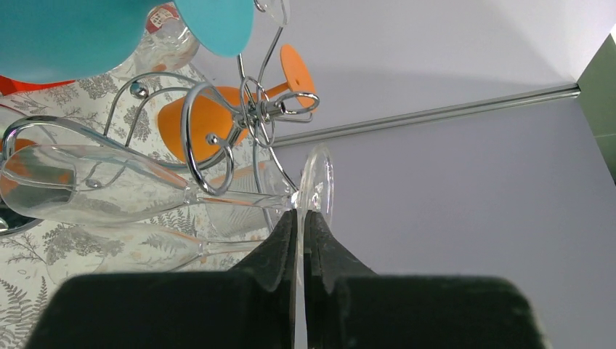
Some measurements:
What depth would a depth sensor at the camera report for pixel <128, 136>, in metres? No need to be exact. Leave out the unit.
0.50

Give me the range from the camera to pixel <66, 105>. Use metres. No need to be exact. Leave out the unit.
0.42

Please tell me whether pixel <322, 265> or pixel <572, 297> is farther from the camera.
pixel <572, 297>

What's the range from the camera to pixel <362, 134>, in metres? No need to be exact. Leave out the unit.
1.04

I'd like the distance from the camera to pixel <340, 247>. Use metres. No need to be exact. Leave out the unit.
0.10

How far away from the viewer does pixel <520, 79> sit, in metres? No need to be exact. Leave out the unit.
0.86

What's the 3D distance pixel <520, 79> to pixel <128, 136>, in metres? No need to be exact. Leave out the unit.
0.97

